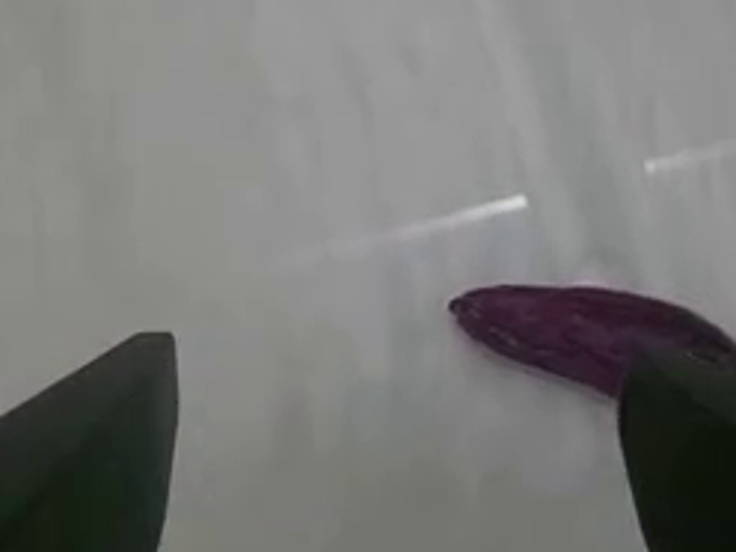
1. What distance is the spot at (x=416, y=111) from the camera at (cm)? Roughly is fine. Format: JSON
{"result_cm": 21}
2. Would the spot at (x=396, y=372) be more than 35 centimetres from the camera in this shot? Format: JSON
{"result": false}
3. How far off is the spot at (x=342, y=431) from whoever took this picture (cm)? Roughly is fine. Format: JSON
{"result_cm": 20}
4. Is the gap between the camera and the spot at (x=363, y=494) smaller than 40 centimetres? Format: JSON
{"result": true}
5. How much is the distance from the spot at (x=316, y=277) to the spot at (x=363, y=494) (cm)? Roughly is fine. Format: JSON
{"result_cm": 5}
6. How far off is the spot at (x=316, y=277) from whoever took this picture (cm)? Roughly is fine. Format: JSON
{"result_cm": 21}
